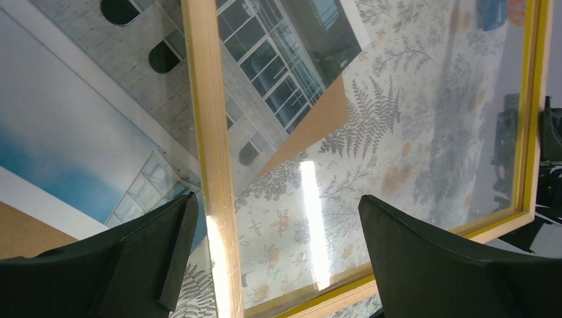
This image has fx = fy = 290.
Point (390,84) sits 14.0 inches from the camera.
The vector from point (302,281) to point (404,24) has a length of 13.2 inches.
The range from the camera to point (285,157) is 10.6 inches.
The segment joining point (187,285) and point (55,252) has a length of 7.3 inches.
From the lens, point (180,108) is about 7.8 inches away.
